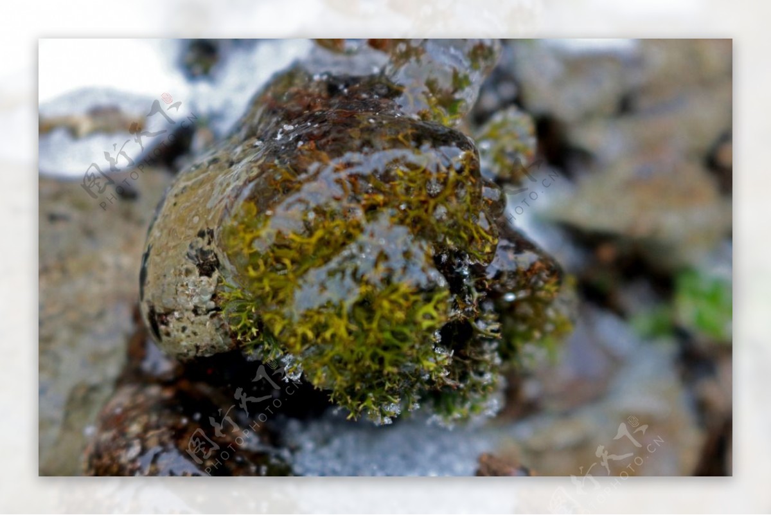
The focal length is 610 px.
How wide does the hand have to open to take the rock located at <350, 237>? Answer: Roughly 75 mm
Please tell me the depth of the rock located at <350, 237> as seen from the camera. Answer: Roughly 107 mm
